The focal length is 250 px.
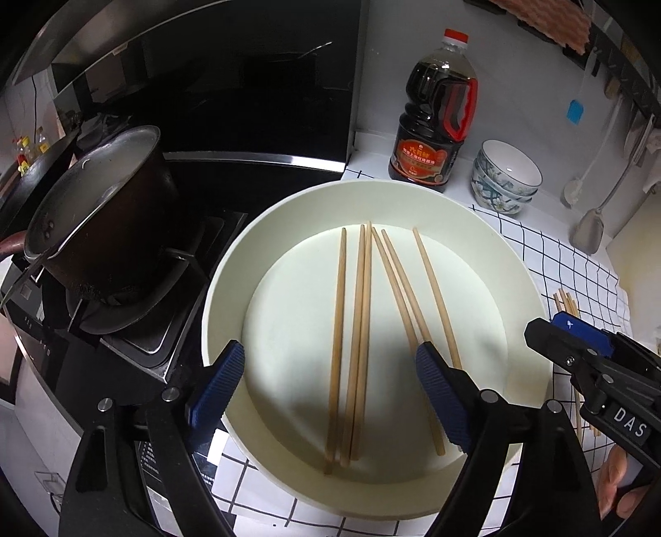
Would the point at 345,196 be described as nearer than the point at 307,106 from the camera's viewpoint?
Yes

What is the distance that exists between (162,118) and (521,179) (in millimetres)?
650

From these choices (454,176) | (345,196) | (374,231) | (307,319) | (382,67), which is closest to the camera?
(307,319)

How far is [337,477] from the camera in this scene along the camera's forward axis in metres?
0.146

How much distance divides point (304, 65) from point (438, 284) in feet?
1.079

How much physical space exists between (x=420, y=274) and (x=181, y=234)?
0.839ft

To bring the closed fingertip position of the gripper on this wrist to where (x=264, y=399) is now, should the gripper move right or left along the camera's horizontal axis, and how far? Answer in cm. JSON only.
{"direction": "left", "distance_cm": 5.3}

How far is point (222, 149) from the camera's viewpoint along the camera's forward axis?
0.396 metres

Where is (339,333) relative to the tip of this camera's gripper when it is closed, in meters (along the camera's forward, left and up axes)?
(0.082, -0.008, -0.013)

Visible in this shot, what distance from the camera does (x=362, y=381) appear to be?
0.630 feet

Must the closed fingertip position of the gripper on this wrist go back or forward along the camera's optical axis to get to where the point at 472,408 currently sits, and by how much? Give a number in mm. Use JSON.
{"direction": "back", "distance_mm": 66}

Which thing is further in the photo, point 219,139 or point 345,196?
point 219,139

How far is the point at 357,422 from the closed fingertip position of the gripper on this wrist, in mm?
93

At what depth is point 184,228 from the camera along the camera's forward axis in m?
0.239

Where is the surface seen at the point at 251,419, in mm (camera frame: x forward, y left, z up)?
(157, 57, -104)

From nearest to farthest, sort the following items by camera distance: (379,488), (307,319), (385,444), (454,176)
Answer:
(379,488) → (385,444) → (307,319) → (454,176)

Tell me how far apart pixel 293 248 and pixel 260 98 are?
0.839ft

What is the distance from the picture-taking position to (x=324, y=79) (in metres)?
0.269

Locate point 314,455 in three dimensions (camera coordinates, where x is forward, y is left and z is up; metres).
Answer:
(0.159, 0.013, -0.136)

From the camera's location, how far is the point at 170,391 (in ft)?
0.222

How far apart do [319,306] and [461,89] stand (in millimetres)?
313

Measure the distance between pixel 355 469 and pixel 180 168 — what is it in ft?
1.717

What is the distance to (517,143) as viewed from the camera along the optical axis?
318 mm

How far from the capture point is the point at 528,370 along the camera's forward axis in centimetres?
16.8

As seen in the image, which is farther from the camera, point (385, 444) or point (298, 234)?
point (298, 234)

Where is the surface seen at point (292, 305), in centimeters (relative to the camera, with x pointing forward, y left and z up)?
(22.8, 3.4, -2.6)

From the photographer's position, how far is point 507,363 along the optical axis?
0.202 metres
